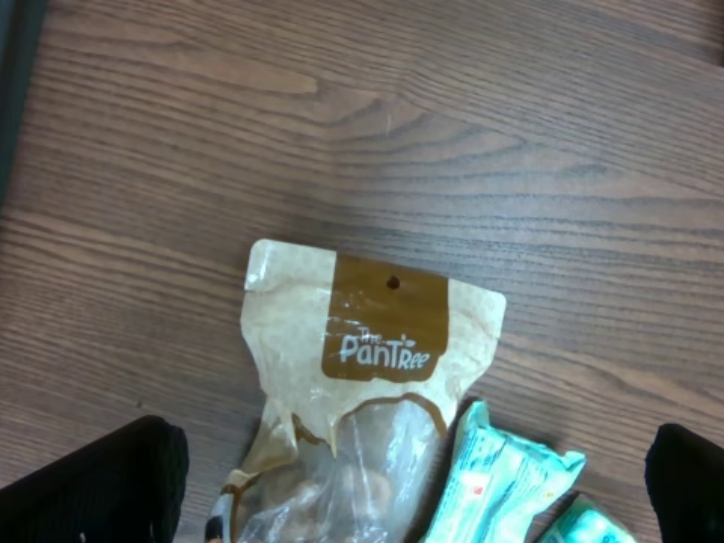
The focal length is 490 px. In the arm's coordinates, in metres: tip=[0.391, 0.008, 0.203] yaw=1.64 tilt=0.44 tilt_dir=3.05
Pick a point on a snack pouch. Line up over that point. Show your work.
Snack pouch: pixel (371, 332)
Going straight down, the gripper lands at: (387, 332)
Offset right in the image ≈ -0.008 m
Offset up in the image ≈ 0.001 m
Image right, in the arm's axes = (cos(yaw), sin(yaw)) = (cos(1.64), sin(1.64)) = (-0.069, 0.998)
Image up, in the arm's axes = (-sin(yaw), cos(yaw)) = (-0.998, -0.069)
Move = offset right * image right + offset up * image up = -0.008 * (-0.069, 0.998) + 0.001 * (-0.998, -0.069) = (0.000, -0.008) m
Goal = tip + move = (0.391, 0.008) + (0.000, -0.008) = (0.391, 0.000) m
Length of the move = sqrt(0.000^2 + (-0.008)^2) = 0.008 m
Lined up before moving (within 0.02 m)? 0.008 < 0.02, so yes
